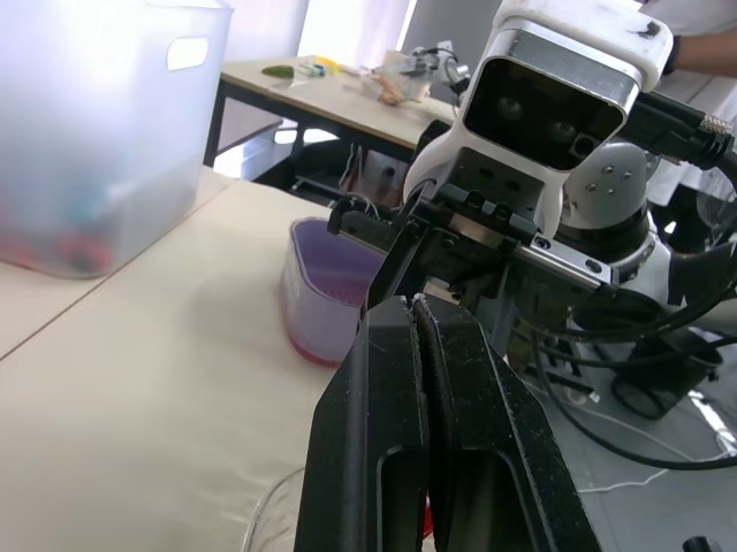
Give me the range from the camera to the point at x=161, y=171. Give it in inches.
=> 17
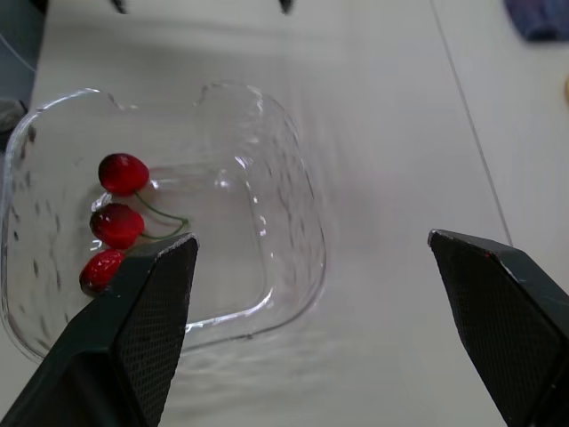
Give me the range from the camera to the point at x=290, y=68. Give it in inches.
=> 13
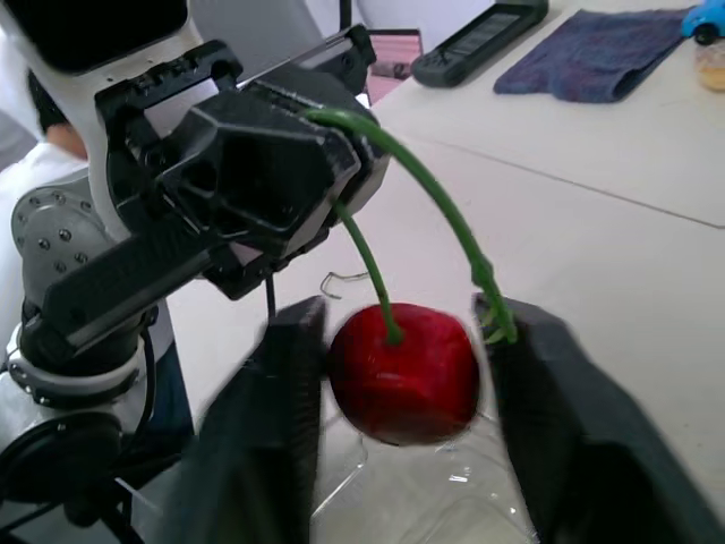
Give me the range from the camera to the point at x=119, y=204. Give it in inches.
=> 4
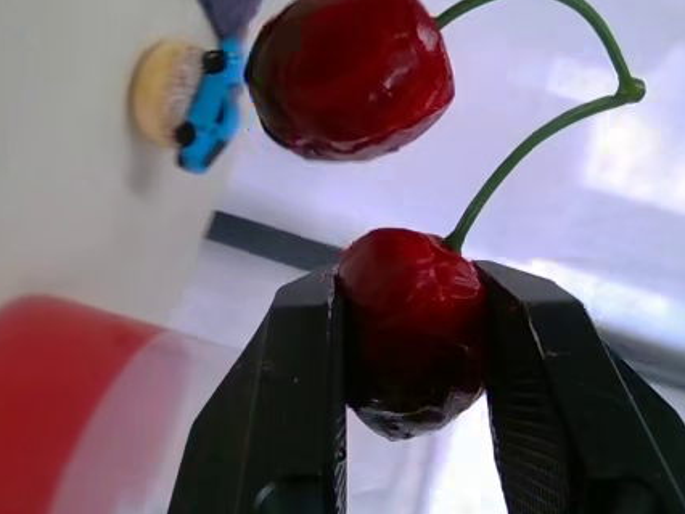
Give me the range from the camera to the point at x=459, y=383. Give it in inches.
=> 3
